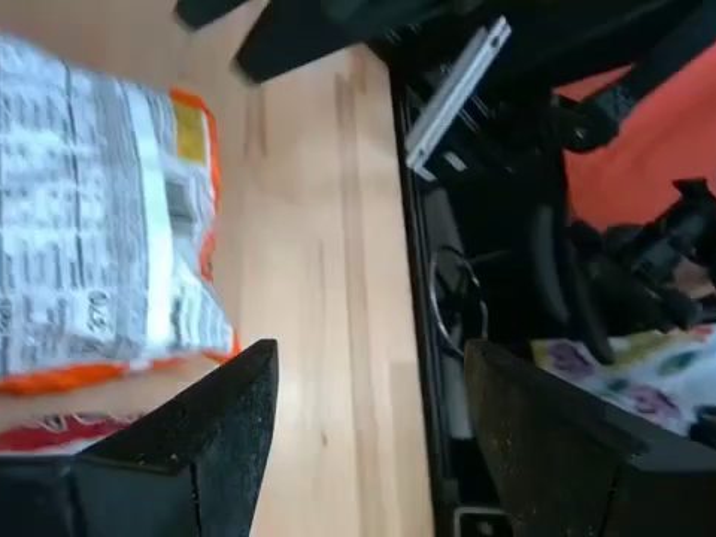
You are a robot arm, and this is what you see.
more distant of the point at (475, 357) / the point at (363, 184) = The point at (363, 184)
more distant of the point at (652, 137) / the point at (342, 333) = The point at (652, 137)
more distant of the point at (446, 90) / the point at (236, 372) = The point at (446, 90)
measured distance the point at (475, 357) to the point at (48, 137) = 16 cm
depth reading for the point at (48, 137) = 16 cm
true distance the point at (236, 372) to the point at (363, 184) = 32 cm
